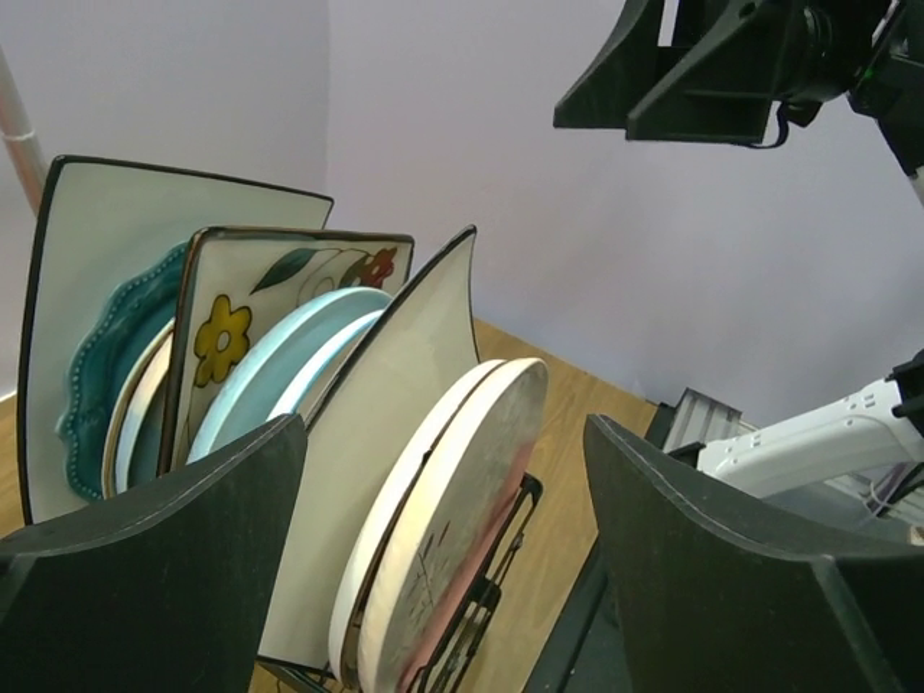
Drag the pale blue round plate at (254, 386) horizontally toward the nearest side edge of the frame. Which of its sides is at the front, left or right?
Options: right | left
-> left
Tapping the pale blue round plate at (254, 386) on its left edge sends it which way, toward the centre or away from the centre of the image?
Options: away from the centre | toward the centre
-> toward the centre
